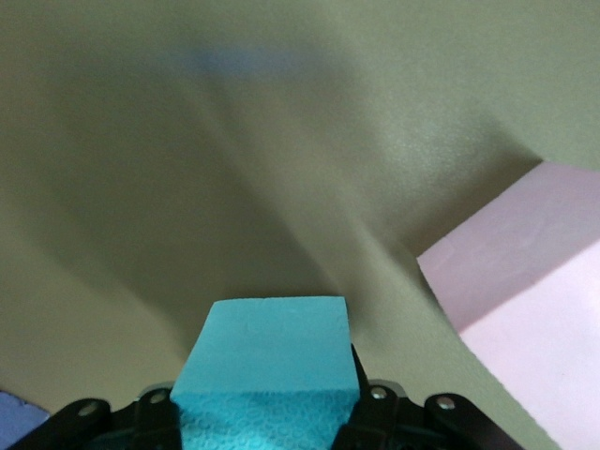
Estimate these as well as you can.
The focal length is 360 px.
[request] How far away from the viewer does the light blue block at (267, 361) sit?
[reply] 121 millimeters
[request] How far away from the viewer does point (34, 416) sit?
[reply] 194 millimeters
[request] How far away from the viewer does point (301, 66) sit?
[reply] 139 millimeters
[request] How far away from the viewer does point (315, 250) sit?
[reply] 158 millimeters
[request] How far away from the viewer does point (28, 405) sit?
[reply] 197 millimeters
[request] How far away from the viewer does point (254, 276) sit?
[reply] 164 millimeters
